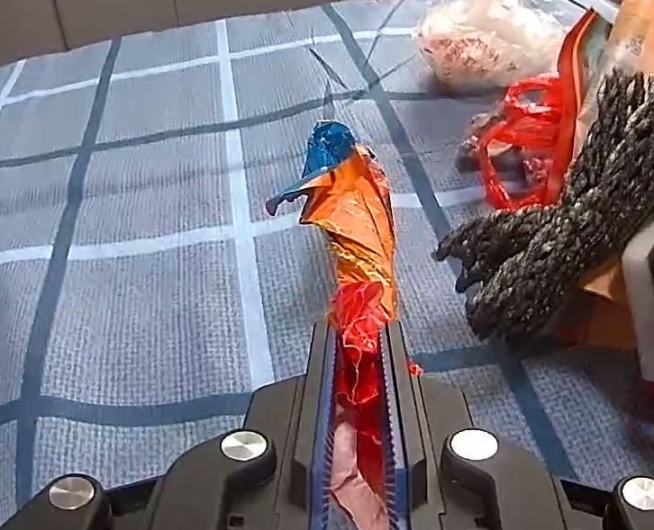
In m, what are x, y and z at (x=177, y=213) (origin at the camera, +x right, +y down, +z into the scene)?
(-0.084, -0.028, 0.302)

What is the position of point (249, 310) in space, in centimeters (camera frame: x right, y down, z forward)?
(-3.5, 2.1, 25.3)

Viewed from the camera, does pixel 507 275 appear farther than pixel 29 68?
No

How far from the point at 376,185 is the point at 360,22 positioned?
324 mm

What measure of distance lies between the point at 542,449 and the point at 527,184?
0.152 m

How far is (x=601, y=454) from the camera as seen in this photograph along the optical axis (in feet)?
0.620

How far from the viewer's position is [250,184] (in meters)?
0.315

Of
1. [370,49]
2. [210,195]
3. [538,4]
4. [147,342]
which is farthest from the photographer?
[538,4]

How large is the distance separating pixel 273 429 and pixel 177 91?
364 millimetres

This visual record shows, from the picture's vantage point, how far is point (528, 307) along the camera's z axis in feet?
0.577

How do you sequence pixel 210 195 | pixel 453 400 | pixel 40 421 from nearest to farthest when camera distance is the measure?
pixel 453 400 → pixel 40 421 → pixel 210 195

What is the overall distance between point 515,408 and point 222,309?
0.444 ft

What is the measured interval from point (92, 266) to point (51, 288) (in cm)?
2.5

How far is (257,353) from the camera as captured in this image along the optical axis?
0.237 meters

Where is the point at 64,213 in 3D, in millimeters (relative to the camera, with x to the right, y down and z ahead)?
(-157, -27, 305)

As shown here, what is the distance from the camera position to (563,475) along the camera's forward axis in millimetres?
186

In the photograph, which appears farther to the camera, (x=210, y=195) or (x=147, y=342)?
(x=210, y=195)

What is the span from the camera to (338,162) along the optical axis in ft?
0.647

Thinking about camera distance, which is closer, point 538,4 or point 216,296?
point 216,296

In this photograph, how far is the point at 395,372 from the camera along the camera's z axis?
0.102m

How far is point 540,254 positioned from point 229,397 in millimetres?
133

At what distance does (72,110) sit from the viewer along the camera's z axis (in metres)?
0.393

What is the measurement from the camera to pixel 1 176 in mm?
337
